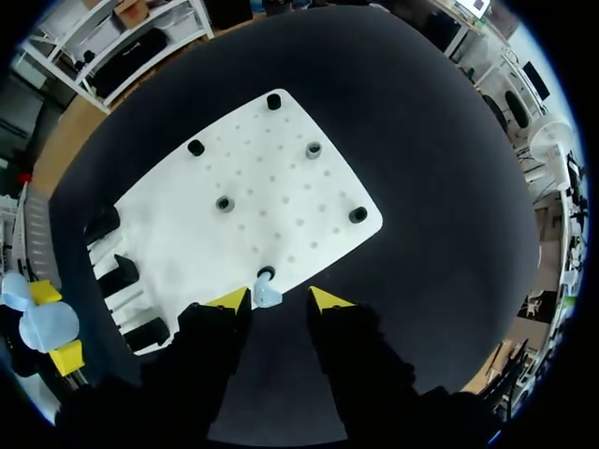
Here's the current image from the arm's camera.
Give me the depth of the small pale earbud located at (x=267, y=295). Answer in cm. 11.2 cm.
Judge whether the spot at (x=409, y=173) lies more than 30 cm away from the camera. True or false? False.
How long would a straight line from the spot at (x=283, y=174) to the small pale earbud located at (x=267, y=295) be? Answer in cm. 9.2 cm.
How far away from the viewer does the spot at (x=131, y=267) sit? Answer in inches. 5.3 in.
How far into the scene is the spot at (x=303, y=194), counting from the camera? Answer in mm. 153 mm.
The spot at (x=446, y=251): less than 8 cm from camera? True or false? False.
